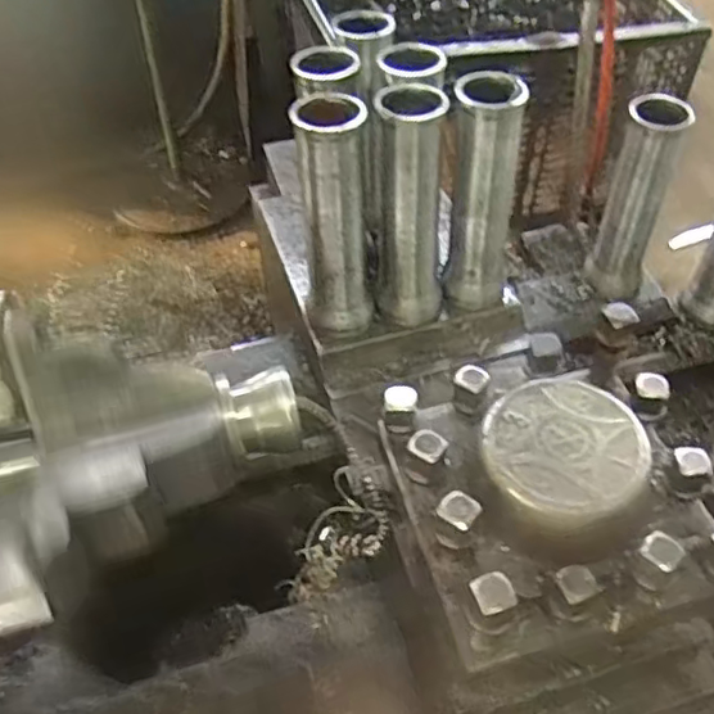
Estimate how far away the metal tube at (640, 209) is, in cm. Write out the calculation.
Opposite edges: (667, 94), (601, 297)
Actual size: about 19.6 cm
Apparent size = sqrt((667 - 601)^2 + (297 - 94)^2) = 213 px
Focal length: about 780 px
Distance = focal length * actual size / apparent size = 780 * 19.6 / 213 = 71.8 cm
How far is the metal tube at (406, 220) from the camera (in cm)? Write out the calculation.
Opposite edges: (411, 83), (411, 327)
Actual size: about 19.4 cm
Apparent size = 327 - 83 = 244 px
Distance = focal length * actual size / apparent size = 780 * 19.4 / 244 = 62.0 cm
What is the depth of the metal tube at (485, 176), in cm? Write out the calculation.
Opposite edges: (493, 71), (479, 310)
Actual size: about 19.0 cm
Apparent size = sqrt((493 - 479)^2 + (310 - 71)^2) = 239 px
Distance = focal length * actual size / apparent size = 780 * 19.0 / 239 = 62.0 cm
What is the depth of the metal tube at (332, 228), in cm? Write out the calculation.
Opposite edges: (327, 92), (335, 335)
Actual size: about 18.9 cm
Apparent size = sqrt((335 - 327)^2 + (335 - 92)^2) = 243 px
Distance = focal length * actual size / apparent size = 780 * 18.9 / 243 = 60.7 cm
